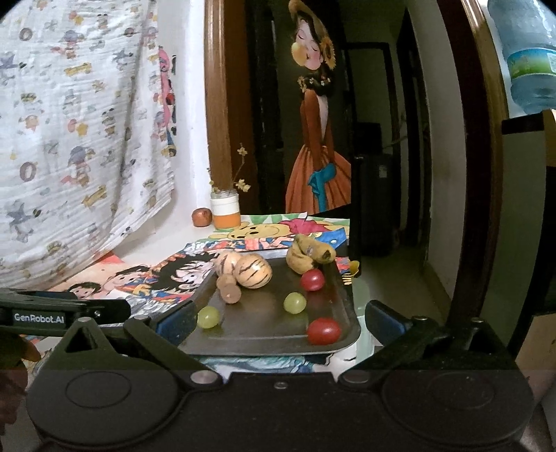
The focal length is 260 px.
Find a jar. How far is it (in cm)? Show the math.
Location: (225, 203)
Endpoints: (212, 211), (239, 208)
Size in the image = sqrt((239 - 212)**2 + (211 - 208)**2) = 27 px
True size ~ 8.1 cm
Distance from the camera = focal length * true size / size in the image = 260 * 8.1 / 27 = 78.0 cm
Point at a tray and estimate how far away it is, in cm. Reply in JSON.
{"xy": [255, 327], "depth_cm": 28.7}
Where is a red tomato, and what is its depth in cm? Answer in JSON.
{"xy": [323, 331], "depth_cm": 23.3}
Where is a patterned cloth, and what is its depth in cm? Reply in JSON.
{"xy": [87, 171], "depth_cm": 41.7}
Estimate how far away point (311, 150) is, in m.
1.220
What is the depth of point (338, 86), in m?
1.327
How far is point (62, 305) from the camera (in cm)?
11.5
